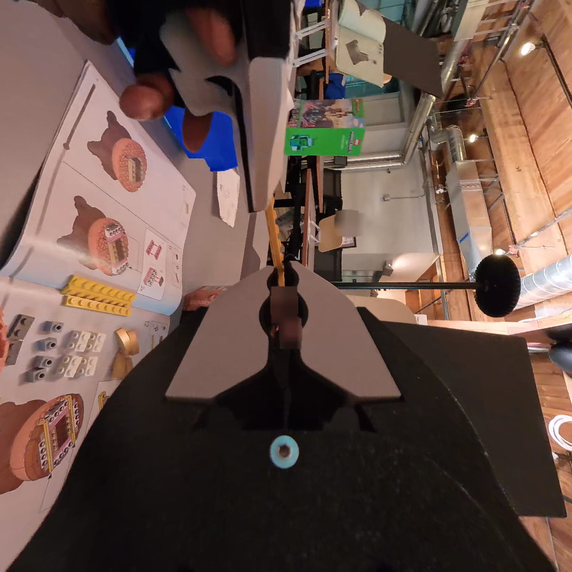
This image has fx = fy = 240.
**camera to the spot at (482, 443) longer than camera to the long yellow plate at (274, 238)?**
yes

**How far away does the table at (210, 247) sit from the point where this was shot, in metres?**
0.428 m

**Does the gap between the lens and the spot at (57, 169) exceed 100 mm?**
yes

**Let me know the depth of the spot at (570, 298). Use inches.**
91.1 in

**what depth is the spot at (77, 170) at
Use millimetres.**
203 mm

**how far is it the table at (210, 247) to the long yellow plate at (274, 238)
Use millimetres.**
322 mm

